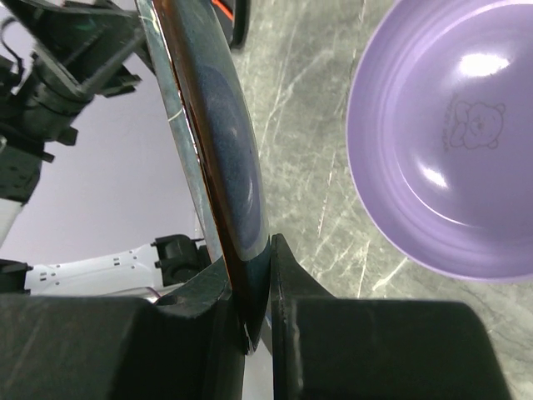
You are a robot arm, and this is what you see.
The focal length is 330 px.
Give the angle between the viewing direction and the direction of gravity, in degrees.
64°.
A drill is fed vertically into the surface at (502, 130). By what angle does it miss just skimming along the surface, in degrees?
89°.
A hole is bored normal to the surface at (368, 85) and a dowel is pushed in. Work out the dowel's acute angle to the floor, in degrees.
40°.
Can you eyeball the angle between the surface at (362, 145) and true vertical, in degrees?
39°.
